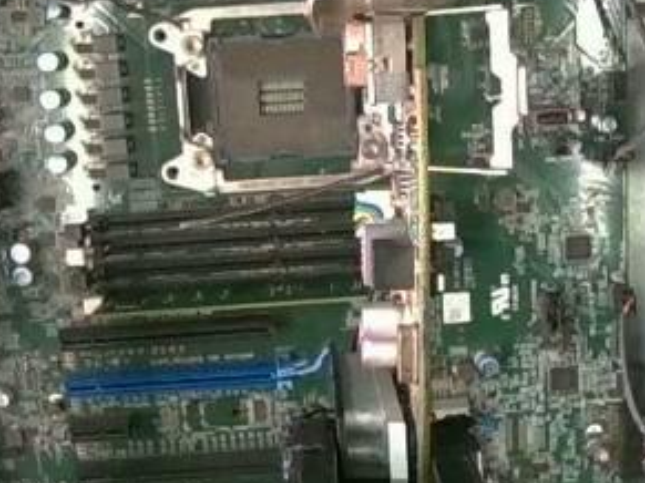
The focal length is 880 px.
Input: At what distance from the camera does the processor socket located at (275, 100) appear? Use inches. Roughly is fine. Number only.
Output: 14
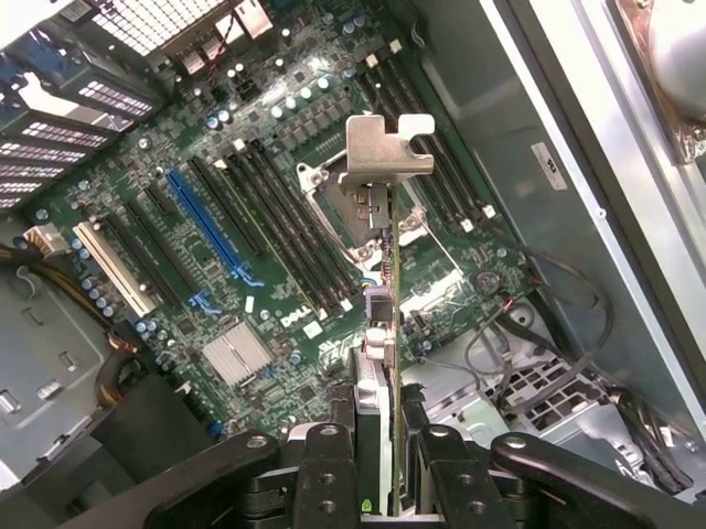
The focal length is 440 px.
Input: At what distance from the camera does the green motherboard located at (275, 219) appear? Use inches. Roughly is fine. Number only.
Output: 14
